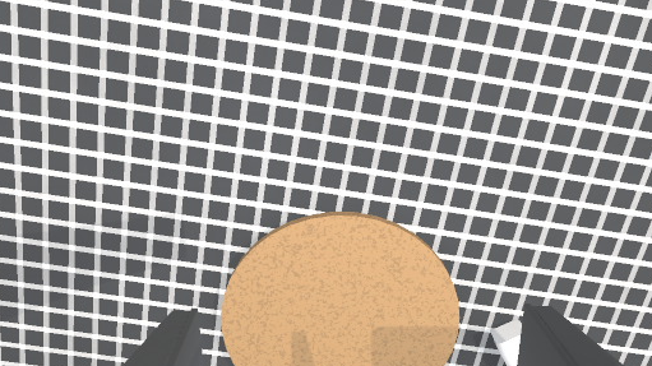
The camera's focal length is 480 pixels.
Sideways and up-down adjustment to point the claw at the surface at [444, 128] in mm? Answer in a sentence. -> In the plane perpendicular to the gripper's axis, the tool must move to align with the surface at [444, 128] by 39 mm right and 24 mm up.
how much do we shift the wrist sideways to center the fingers on the surface at [443, 314]
(Unit: mm) Answer in a sentence. -> The lateral move that lines the hand up with the surface at [443, 314] is 43 mm right.
tcp to the coaster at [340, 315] along the approach axis, how far
(Unit: mm) Answer in a sentence. -> Along the tool axis, the coaster sits beyond the tool tip by 89 mm.
The surface at [444, 128] is how far from the camera in mm? Answer in a sentence. -> The distance between the lens and the surface at [444, 128] is 184 mm.
